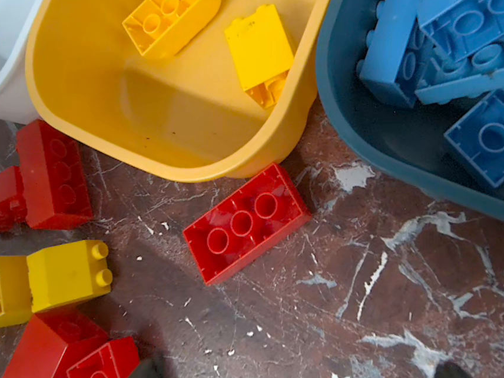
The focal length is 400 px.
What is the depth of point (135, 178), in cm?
26.5
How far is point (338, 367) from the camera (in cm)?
20.4
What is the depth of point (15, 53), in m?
0.23
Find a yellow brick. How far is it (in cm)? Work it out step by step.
Position in the image: (69, 275)
Edges: (63, 244), (74, 302)
Apparent size = √((74 - 63)² + (302 - 244)²) = 59 px
Real size ≈ 3.3 cm
Distance = focal length × real size / apparent size = 400 × 3.3 / 59 = 22.4 cm
